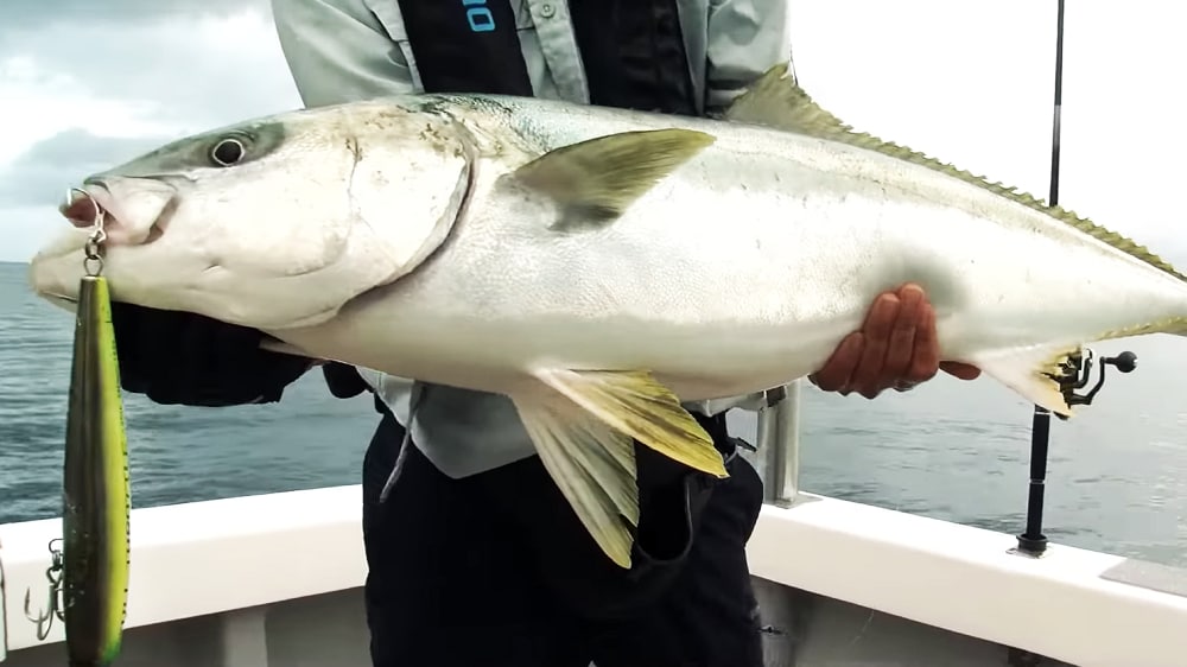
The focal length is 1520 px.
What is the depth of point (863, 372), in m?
1.331
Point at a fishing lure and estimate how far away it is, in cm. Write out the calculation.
Pixel: (93, 483)
Edge pixels: (89, 665), (96, 205)
Apparent size = sqrt((96 - 89)^2 + (665 - 205)^2) = 460 px
Real size: about 29.5 cm
Depth = focal length * real size / apparent size = 1520 * 29.5 / 460 = 97.5 cm
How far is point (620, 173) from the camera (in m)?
1.139
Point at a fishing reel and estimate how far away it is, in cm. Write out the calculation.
Pixel: (1084, 374)
Edge pixels: (1059, 388), (1132, 353)
Apparent size = sqrt((1132 - 1059)^2 + (388 - 353)^2) = 81 px
Real size: about 8.5 cm
Depth = focal length * real size / apparent size = 1520 * 8.5 / 81 = 159.5 cm
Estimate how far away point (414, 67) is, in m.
1.419
